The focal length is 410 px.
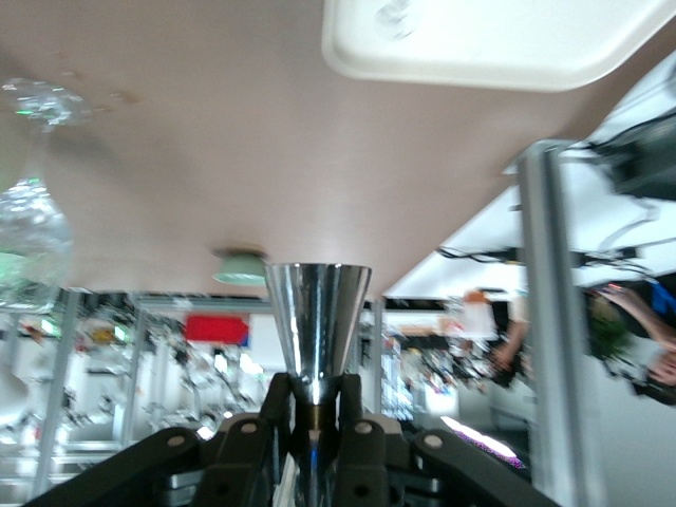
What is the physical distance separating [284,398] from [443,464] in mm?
60

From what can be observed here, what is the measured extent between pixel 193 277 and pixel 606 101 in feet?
3.74

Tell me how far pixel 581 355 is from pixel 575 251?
0.351ft

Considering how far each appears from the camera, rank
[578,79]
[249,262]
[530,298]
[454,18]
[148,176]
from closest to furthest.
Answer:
[454,18] → [578,79] → [530,298] → [148,176] → [249,262]

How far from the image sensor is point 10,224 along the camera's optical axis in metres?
0.34

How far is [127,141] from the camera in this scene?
1.484 ft

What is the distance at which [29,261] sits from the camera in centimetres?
35.3

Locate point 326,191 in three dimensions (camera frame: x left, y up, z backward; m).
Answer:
(0.021, 0.094, -0.584)

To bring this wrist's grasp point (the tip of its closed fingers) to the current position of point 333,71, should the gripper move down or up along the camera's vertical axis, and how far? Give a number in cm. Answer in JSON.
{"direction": "up", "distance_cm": 21.6}

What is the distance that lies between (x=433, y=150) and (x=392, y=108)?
0.320ft

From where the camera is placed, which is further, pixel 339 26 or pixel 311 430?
pixel 339 26

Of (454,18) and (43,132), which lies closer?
(454,18)

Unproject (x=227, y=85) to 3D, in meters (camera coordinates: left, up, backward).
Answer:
(0.099, 0.151, -0.355)

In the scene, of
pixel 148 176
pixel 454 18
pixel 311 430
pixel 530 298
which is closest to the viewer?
pixel 311 430

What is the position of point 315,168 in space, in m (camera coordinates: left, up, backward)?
(0.033, 0.112, -0.512)

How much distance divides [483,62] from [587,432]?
1.066ft

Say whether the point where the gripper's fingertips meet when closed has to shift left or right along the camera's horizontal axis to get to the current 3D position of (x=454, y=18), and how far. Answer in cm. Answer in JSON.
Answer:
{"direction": "right", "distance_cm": 8.8}

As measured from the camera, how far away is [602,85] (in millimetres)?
343

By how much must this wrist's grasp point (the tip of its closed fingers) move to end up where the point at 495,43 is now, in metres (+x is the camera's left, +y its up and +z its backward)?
(-0.125, 0.221, -0.136)

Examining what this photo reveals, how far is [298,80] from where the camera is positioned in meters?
0.35

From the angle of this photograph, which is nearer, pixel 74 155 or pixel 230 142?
pixel 230 142

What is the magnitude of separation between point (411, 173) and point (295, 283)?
0.41 meters

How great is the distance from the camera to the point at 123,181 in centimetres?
55.5

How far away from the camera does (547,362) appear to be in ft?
1.27

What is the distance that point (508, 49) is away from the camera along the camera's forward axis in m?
0.30

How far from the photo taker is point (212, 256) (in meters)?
0.98

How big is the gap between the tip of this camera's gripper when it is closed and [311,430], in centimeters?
2.5
